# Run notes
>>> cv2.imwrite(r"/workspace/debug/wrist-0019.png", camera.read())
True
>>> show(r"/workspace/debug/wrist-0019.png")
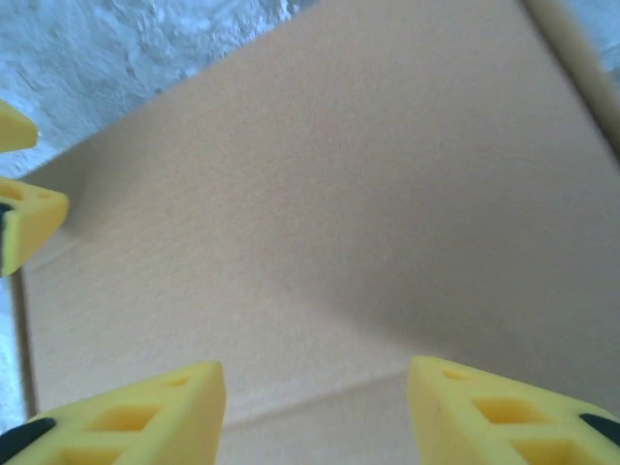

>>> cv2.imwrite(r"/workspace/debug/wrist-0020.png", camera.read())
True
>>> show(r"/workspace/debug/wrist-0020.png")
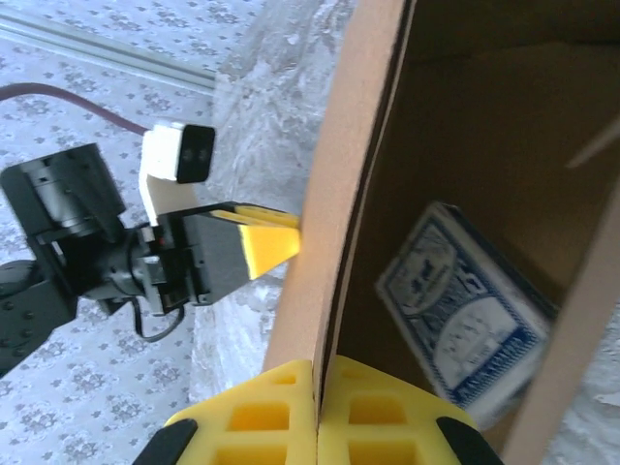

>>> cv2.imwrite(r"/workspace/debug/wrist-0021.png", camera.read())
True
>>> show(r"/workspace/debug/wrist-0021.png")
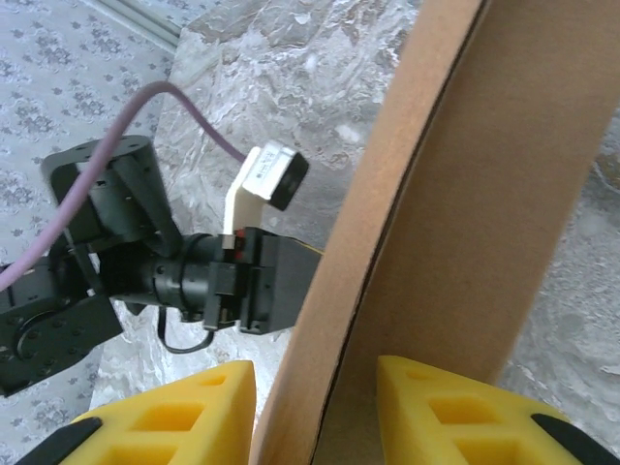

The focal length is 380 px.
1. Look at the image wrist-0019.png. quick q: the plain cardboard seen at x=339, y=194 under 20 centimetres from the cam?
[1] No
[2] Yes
[2]
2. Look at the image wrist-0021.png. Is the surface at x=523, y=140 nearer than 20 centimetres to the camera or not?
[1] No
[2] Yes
[2]
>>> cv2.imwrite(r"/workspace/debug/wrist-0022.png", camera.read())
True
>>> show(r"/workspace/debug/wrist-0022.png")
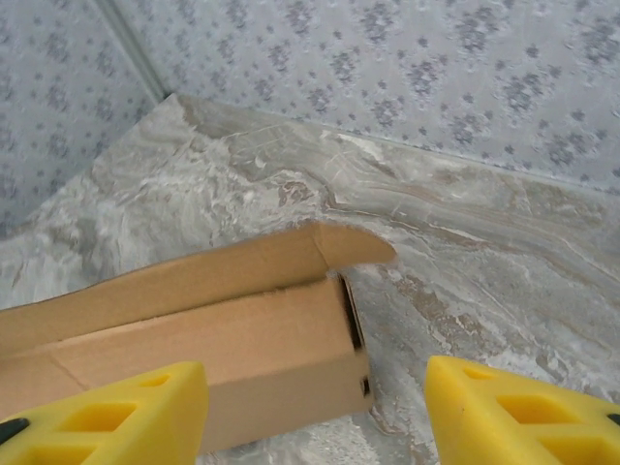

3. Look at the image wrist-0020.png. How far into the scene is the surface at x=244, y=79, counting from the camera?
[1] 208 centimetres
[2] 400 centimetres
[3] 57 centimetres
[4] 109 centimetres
[3]
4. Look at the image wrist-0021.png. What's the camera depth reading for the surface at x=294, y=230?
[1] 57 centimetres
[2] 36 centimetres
[2]
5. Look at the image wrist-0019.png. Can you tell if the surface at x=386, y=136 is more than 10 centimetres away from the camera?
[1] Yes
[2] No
[1]
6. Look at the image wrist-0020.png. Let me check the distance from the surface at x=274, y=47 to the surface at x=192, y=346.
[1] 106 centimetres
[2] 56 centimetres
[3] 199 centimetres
[2]
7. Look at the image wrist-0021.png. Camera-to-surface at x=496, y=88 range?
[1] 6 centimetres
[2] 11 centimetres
[2]
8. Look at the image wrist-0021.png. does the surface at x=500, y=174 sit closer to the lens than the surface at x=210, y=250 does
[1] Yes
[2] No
[1]
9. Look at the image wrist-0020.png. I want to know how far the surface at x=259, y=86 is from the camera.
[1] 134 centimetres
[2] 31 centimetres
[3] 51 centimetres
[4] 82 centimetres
[3]
